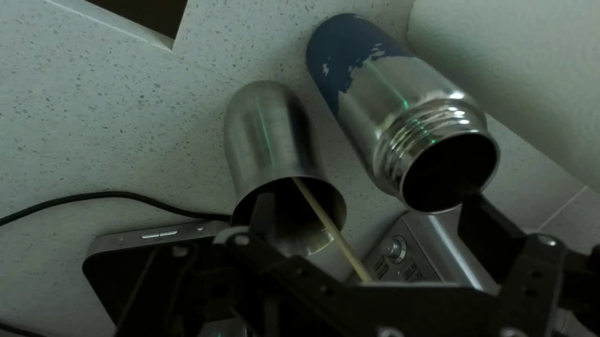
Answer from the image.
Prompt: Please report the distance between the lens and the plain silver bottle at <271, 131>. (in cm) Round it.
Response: about 27 cm

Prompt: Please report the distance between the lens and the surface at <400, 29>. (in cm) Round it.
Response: about 34 cm

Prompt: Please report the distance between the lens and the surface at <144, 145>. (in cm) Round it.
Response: about 35 cm

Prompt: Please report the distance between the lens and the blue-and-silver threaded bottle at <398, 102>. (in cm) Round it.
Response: about 19 cm

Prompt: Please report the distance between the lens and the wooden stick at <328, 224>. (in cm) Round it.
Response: about 25 cm

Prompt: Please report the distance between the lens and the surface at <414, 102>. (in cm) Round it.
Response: about 18 cm

